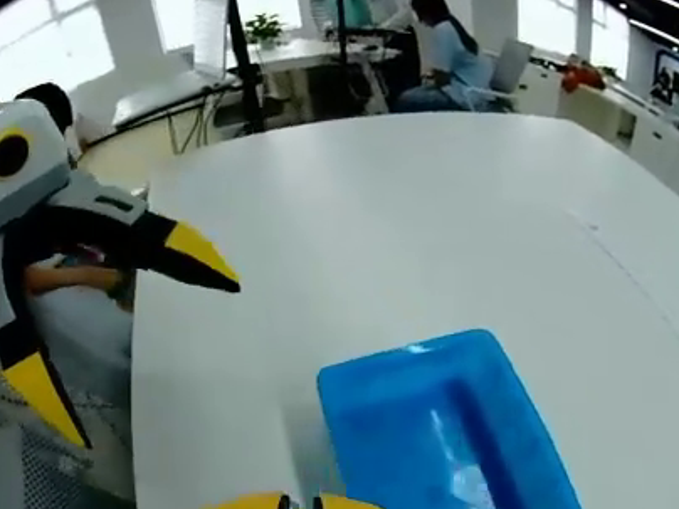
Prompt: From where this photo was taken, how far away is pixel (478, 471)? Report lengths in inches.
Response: I'd estimate 7.4 inches.

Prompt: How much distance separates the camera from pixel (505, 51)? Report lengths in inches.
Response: Roughly 66.2 inches.

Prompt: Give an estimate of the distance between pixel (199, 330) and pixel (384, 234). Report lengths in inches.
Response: About 8.5 inches apart.

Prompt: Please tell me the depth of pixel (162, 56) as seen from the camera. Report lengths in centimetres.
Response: Maybe 317.4 centimetres.

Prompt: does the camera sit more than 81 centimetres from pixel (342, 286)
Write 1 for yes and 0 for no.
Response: 0

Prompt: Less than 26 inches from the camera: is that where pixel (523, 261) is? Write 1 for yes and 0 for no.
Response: 1

